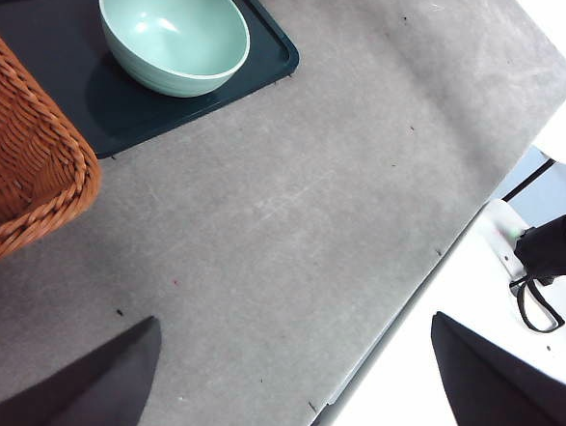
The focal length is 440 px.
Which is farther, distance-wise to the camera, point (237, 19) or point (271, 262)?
point (237, 19)

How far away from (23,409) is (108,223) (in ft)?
0.876

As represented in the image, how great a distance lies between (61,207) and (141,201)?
9.1 cm

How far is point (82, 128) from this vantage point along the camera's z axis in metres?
0.347

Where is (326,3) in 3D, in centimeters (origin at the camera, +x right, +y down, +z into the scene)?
(5.5, -26.6, 56.2)

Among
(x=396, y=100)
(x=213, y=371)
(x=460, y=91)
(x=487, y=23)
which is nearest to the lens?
(x=213, y=371)

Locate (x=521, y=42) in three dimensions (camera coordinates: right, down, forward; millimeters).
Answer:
(419, -300, 766)

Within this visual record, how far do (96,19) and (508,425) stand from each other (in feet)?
1.431

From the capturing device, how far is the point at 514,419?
0.080 metres

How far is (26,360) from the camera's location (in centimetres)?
27.4

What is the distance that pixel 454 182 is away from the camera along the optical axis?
526 mm

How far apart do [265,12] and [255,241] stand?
0.273 meters

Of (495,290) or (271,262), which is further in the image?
(495,290)

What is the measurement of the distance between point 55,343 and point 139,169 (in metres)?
0.143

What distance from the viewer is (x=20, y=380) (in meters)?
0.269

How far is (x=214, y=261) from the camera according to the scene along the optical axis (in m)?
0.353

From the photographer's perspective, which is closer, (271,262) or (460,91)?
(271,262)

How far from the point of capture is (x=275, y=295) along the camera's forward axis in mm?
363

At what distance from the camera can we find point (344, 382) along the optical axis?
1.170 ft

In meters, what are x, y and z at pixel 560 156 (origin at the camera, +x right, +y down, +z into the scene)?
(0.784, -0.158, 1.221)

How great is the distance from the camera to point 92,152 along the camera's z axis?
0.282 metres

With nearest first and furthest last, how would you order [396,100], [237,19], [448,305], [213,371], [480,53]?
[213,371], [237,19], [448,305], [396,100], [480,53]

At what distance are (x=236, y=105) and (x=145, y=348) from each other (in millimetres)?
349
